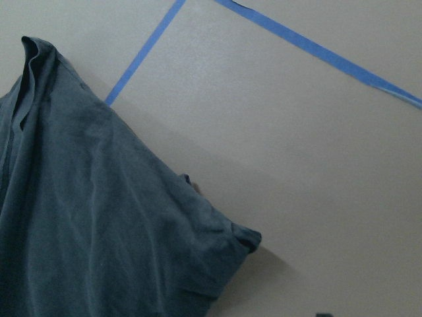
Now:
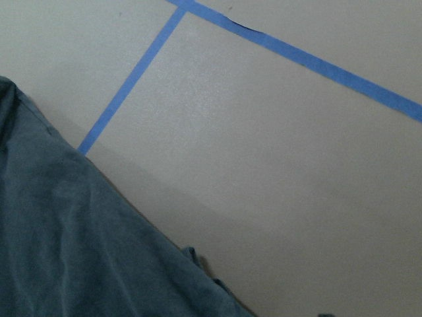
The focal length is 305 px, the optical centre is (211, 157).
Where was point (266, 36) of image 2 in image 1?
[255, 12]
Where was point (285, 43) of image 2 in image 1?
[269, 19]
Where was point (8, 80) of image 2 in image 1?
[50, 44]
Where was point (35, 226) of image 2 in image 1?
[72, 157]
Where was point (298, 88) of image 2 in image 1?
[276, 56]
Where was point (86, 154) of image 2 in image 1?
[110, 106]
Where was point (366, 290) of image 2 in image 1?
[310, 208]
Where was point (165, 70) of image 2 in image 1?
[174, 39]
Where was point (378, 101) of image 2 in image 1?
[336, 67]
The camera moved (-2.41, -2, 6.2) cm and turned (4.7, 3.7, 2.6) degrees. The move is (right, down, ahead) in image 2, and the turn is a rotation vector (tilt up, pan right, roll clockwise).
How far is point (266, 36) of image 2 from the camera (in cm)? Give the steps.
Match in image 1: (255, 12)
Lens distortion: small
Corrected for the turn = (255, 12) rotated by (-4.7, -3.7, -2.6) degrees = (228, 41)
Parallax in x = 228 − 266 = -38 px
Pixels from centre = 228 − 211 = 17 px
Depth = (focal length × move right − pixels from centre × move ahead) / parallax = (305 × (-2.41) − 17 × 6.2) / (-38) = (-735.05 − 105.4) / (-38) = -840.45 / (-38) = 22.1 cm
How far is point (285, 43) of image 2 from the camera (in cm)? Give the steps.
Match in image 1: (269, 19)
Lens distortion: small
Corrected for the turn = (269, 19) rotated by (-4.7, -3.7, -2.6) degrees = (242, 47)
Parallax in x = 242 − 285 = -43 px
Pixels from centre = 242 − 211 = 31 px
Depth = (focal length × move right − pixels from centre × move ahead) / parallax = (305 × (-2.41) − 31 × 6.2) / (-43) = (-735.05 − 192.2) / (-43) = -927.25 / (-43) = 21.6 cm
